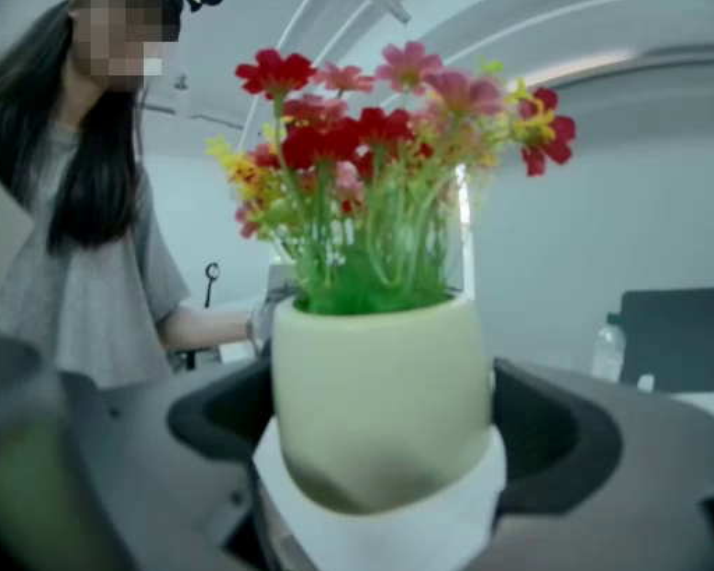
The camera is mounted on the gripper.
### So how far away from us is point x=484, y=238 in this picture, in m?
0.765 meters.

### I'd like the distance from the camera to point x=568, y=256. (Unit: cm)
51.6 centimeters.

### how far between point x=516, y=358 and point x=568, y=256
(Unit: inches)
17.3 inches.

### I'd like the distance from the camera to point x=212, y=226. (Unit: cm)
250.7 centimeters.

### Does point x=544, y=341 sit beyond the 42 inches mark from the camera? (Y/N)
N.

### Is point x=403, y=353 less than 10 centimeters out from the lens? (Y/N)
Y.

